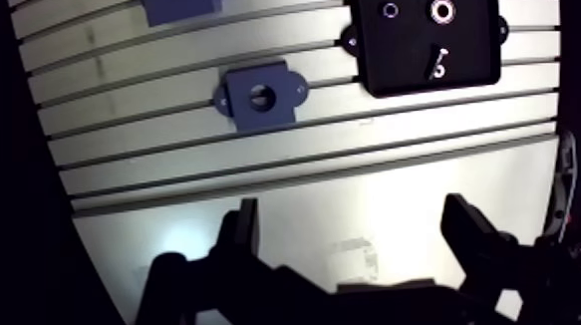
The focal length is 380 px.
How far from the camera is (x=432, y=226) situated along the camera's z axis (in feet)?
1.891

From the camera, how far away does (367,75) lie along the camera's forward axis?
1.510 feet

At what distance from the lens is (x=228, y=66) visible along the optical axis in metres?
0.463

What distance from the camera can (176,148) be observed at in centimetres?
50.7

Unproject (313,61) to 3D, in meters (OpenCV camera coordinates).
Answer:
(0.029, -0.126, 0.468)

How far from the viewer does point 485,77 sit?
481 mm

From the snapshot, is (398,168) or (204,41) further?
(398,168)

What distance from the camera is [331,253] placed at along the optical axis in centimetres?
57.8

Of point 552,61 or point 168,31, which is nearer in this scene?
point 168,31

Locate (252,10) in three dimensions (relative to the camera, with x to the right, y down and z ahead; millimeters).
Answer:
(-45, -184, 436)

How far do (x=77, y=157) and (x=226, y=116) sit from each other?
0.237 m

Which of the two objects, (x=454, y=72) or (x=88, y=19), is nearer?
(x=88, y=19)

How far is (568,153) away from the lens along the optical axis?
0.527m

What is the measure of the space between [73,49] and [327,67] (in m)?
0.339

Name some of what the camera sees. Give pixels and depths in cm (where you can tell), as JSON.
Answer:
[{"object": "bearing", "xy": [443, 11], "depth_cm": 43.9}, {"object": "small bolt", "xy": [438, 68], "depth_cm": 46.9}, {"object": "smaller ring", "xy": [392, 11]}, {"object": "black tray", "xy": [404, 54], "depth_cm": 46.6}, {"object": "housing", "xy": [257, 95], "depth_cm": 47.8}]

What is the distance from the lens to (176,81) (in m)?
0.466

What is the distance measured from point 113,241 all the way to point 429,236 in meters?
0.500

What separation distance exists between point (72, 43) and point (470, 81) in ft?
1.785
